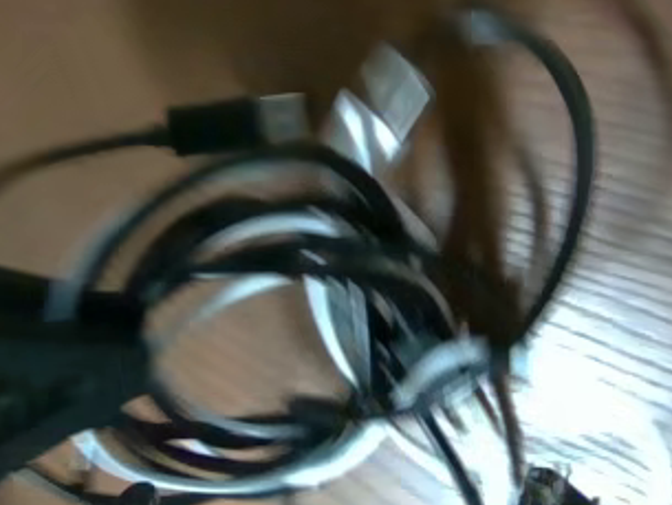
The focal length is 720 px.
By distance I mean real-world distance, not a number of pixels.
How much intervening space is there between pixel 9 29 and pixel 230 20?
0.11m

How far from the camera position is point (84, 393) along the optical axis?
0.15 meters

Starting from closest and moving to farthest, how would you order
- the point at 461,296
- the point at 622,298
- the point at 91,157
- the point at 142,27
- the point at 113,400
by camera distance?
the point at 113,400, the point at 622,298, the point at 461,296, the point at 142,27, the point at 91,157

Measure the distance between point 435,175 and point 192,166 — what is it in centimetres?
8.7

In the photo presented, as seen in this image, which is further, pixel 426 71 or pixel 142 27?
pixel 142 27

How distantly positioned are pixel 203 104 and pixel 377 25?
0.07 m

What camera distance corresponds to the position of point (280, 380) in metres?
0.24

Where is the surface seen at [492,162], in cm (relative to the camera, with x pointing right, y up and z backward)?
(4.0, 2.3, -18.5)

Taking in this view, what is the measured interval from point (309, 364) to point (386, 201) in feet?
0.21

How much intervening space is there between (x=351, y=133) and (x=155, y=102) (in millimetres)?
78

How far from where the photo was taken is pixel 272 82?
21.7 centimetres

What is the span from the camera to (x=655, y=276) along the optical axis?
0.553 ft

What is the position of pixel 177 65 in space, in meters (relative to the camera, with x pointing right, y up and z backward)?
(-0.052, 0.061, -0.236)

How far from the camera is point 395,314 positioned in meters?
0.18

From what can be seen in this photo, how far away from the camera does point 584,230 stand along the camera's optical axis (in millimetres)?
175

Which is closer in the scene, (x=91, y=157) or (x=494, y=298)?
(x=494, y=298)

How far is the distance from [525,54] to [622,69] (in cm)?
2.3

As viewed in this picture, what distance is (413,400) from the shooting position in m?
0.19

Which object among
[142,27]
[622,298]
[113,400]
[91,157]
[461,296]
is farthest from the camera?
[91,157]

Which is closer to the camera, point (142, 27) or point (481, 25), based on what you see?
point (481, 25)

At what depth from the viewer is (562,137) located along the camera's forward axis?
17.4cm

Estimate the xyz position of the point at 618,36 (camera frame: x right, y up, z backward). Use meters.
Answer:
(0.063, 0.048, -0.163)

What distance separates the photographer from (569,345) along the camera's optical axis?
7.22 inches
